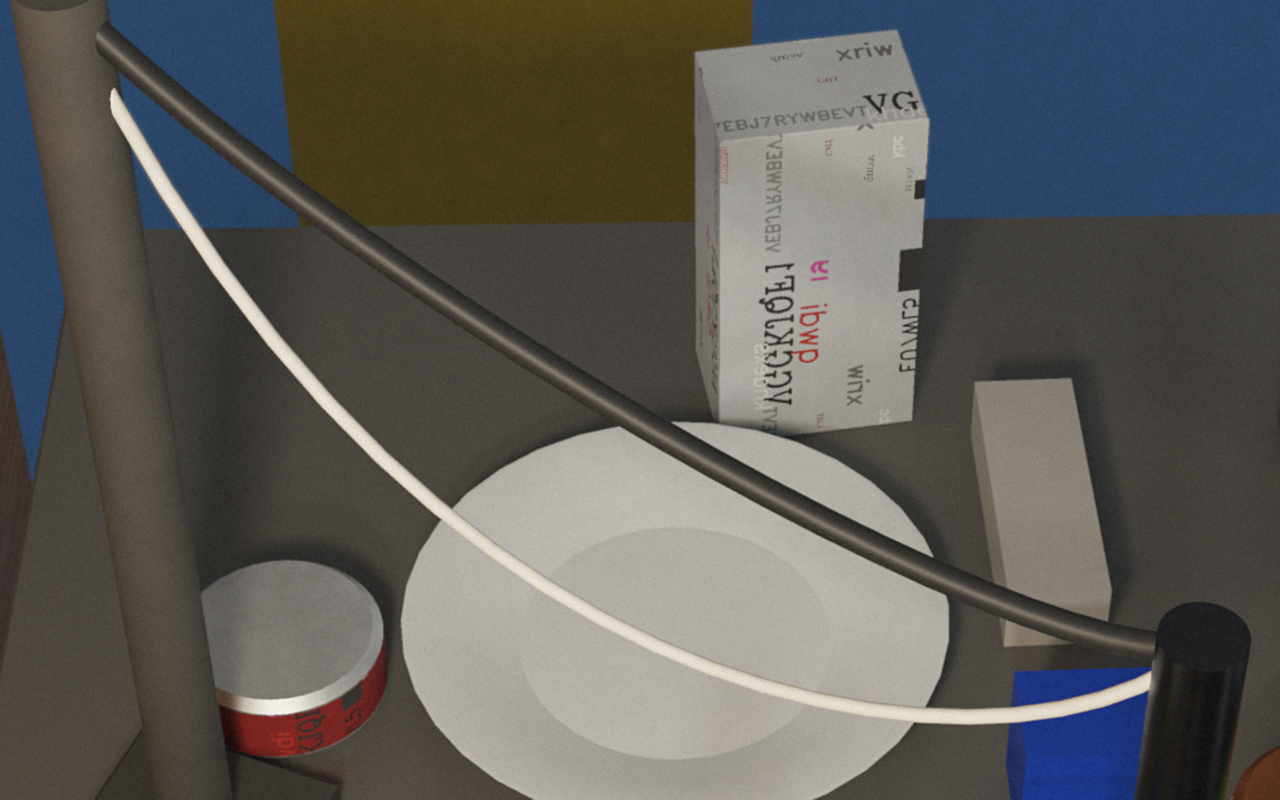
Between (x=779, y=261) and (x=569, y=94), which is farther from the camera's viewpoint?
(x=569, y=94)

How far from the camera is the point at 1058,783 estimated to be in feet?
4.227

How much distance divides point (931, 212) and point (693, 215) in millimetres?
405

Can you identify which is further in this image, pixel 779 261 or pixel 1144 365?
pixel 1144 365

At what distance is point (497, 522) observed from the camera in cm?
143.0

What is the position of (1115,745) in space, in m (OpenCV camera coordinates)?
(0.183, 0.133, 1.281)

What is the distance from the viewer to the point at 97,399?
1.138 m

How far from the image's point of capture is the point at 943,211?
303.1cm

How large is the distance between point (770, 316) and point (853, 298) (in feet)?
0.120

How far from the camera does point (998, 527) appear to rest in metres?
1.399

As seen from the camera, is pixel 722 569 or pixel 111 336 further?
pixel 722 569

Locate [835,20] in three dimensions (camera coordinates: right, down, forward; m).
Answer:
(0.191, -0.370, 3.238)

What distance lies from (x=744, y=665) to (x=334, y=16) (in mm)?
1267

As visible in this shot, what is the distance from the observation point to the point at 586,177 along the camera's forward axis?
2.664 m

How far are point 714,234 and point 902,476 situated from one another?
0.473 feet

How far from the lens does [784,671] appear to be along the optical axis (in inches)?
54.34

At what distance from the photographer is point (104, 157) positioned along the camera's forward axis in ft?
3.492

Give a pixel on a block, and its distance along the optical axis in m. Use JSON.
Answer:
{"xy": [1038, 500], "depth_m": 1.410}
